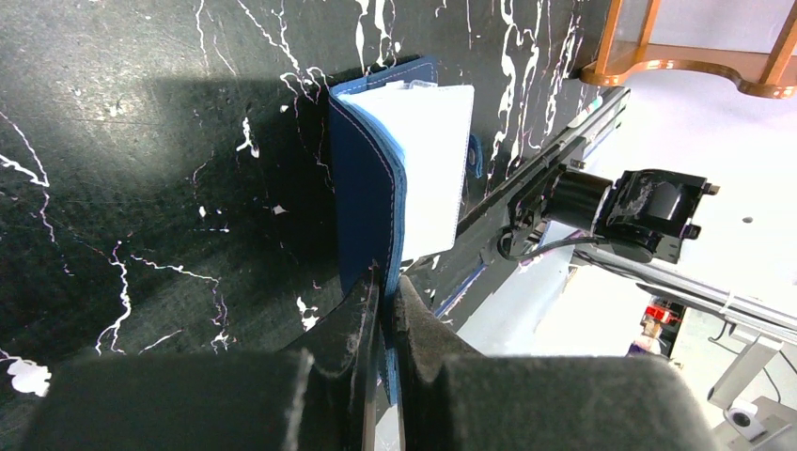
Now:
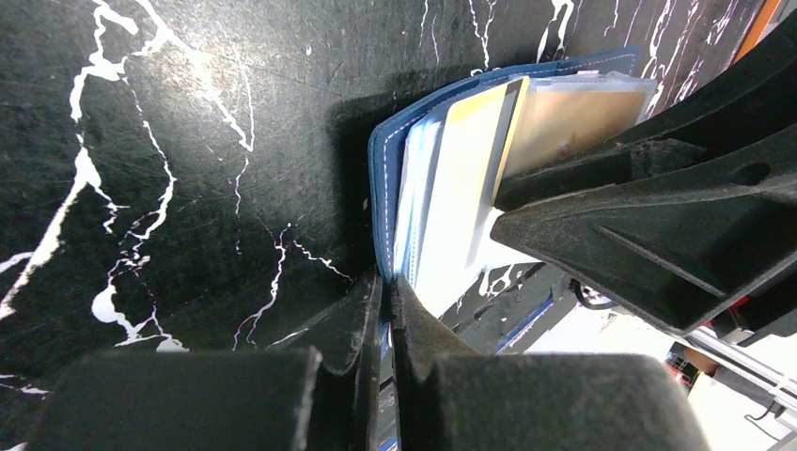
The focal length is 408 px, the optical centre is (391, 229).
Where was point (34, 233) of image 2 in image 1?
out of view
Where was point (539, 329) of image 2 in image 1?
[480, 294]
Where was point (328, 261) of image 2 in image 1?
[180, 267]
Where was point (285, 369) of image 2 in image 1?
on the gripper
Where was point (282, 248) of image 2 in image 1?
[120, 263]
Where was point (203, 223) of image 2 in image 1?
[18, 255]
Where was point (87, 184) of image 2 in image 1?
out of view
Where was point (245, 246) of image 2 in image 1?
[76, 268]
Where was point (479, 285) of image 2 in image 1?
hidden
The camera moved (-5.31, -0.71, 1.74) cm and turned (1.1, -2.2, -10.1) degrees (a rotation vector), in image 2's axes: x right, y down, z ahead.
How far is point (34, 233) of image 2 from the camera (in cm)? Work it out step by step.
Same point in image 1: out of view, so can't triangulate
Estimated depth ≈ 7.4 cm
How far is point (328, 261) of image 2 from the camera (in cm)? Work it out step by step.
Same point in image 1: (180, 267)
Lens distortion: small
Without the rotation = (180, 267) rotated by (-1.1, 2.2, 10.1) degrees = (195, 238)
Shift in x = 195 - 328 = -133 px
Pixels from centre = 195 - 391 = -196 px
Depth = (focal length × move right - pixels from centre × move ahead) / shift = (408 × (-5.31) - (-196) × 1.74) / (-133) = (-2166.48 - (-341.04)) / (-133) = -1825.44 / (-133) = 13.7 cm
